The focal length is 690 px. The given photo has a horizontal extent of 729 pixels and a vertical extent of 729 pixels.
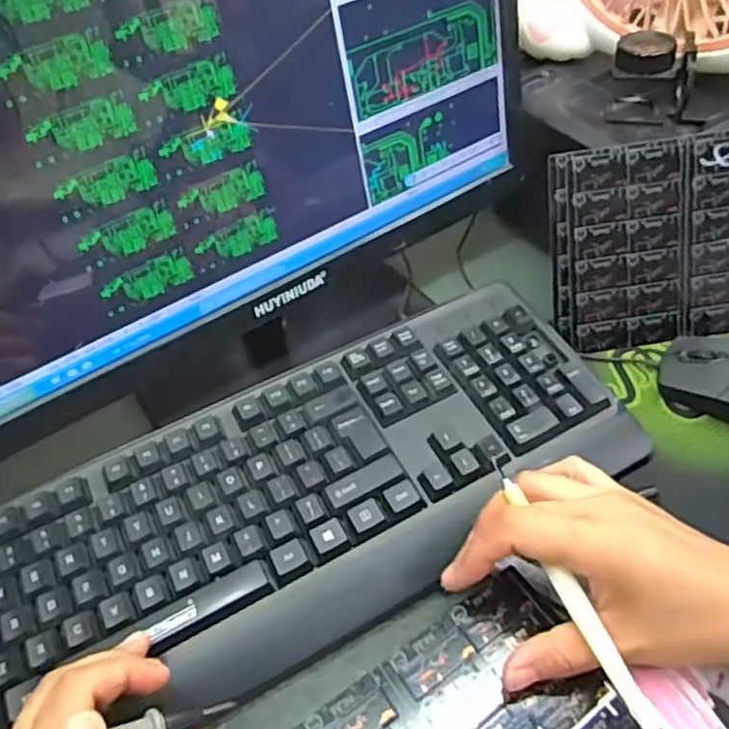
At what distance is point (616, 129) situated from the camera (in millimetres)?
493

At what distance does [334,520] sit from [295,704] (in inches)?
3.65

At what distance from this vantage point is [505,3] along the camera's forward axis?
1.485 feet

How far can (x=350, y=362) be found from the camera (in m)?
0.471

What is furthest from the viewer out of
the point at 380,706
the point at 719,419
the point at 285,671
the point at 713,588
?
the point at 719,419

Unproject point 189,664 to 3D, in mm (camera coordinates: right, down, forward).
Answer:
(-91, 153, 377)

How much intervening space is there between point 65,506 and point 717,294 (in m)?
0.461

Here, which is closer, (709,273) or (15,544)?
(15,544)

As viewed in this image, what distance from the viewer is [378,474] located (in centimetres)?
42.2

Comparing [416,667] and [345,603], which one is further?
[345,603]

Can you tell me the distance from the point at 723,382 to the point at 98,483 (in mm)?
394

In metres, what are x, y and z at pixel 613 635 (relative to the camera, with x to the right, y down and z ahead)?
(0.108, 0.116, 0.319)

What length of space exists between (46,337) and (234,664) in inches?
13.00

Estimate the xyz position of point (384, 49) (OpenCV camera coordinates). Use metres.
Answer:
(0.013, -0.201, 0.422)

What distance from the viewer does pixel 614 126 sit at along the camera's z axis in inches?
19.45

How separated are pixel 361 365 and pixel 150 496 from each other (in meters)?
0.155

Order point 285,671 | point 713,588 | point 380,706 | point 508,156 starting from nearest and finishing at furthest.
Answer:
1. point 713,588
2. point 380,706
3. point 285,671
4. point 508,156

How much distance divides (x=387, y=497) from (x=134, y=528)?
145 millimetres

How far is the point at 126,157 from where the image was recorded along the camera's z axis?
14.54 inches

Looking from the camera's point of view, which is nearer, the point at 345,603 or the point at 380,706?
the point at 380,706

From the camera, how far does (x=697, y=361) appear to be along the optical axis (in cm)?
47.3

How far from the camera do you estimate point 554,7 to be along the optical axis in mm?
519

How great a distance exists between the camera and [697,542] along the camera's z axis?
32.5 centimetres
